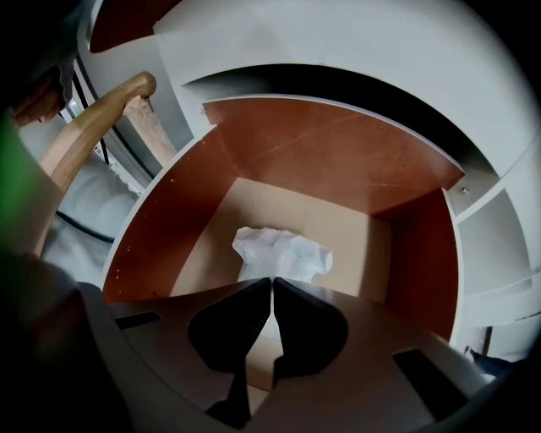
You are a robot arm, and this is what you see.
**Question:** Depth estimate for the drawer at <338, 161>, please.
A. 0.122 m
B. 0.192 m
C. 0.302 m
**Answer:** A. 0.122 m

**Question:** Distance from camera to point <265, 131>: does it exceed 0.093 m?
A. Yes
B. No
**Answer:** A. Yes

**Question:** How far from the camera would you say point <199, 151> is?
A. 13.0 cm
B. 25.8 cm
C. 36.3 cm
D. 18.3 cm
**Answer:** A. 13.0 cm

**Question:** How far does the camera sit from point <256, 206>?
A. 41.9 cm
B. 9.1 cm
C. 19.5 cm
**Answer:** C. 19.5 cm

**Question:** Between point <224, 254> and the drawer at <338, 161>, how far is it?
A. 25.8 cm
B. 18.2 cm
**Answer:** B. 18.2 cm

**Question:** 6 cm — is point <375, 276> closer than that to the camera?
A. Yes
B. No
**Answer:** B. No

